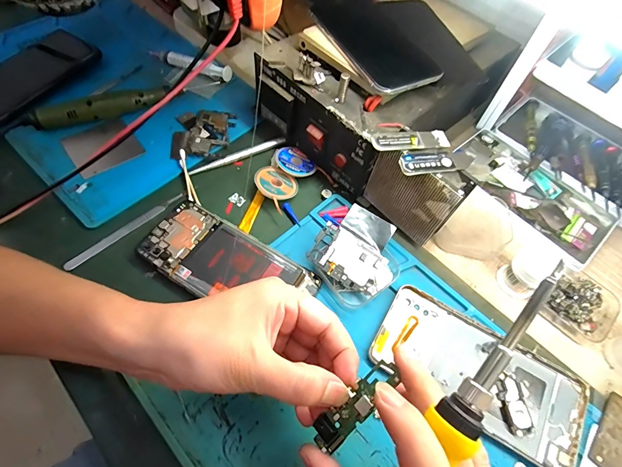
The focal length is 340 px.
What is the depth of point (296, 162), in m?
0.362
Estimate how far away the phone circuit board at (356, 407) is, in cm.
19.3
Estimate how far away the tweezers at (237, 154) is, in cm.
37.5
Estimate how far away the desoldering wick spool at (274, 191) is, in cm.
35.1
